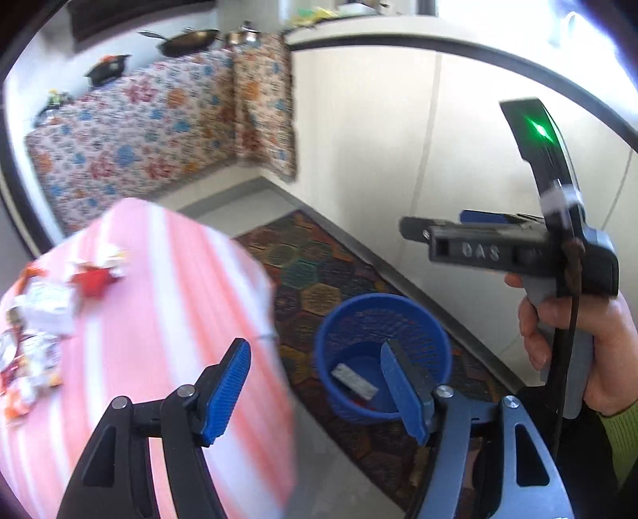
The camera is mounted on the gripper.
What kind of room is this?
A kitchen
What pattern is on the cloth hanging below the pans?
Multicoloured floral print
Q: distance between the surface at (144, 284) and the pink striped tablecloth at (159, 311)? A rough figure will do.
It's about 5cm.
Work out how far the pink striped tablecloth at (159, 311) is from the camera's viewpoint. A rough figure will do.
I'd estimate 20cm.
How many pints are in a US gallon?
There are 8 pints in a US gallon.
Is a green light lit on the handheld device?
Yes, a green light is glowing on it.
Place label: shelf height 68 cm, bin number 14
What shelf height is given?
68 cm
